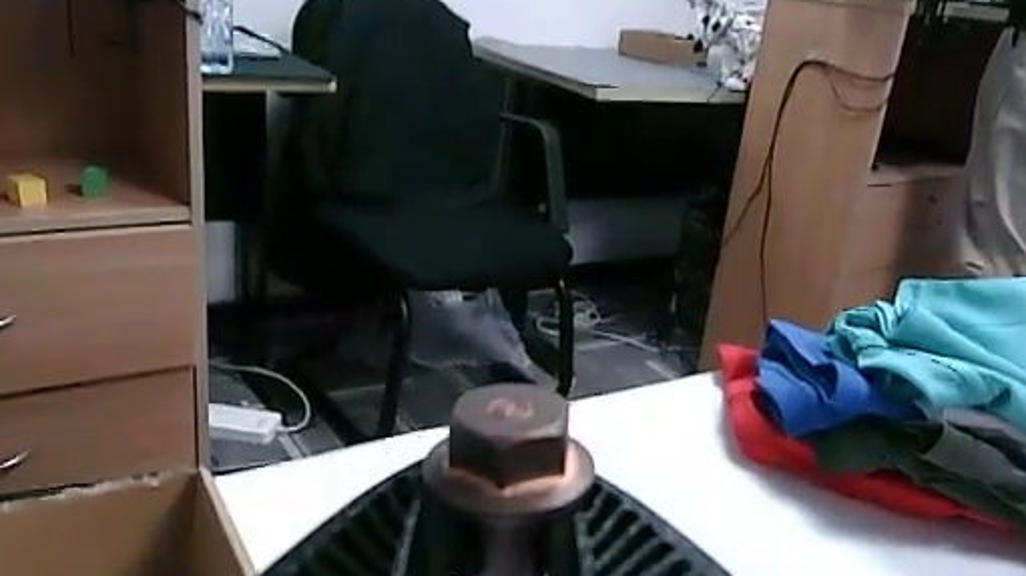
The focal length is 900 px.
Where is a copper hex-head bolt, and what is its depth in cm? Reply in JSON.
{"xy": [486, 444], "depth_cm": 11.8}
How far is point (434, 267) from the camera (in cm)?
182.9
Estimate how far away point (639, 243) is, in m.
3.115
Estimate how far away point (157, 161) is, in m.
1.227
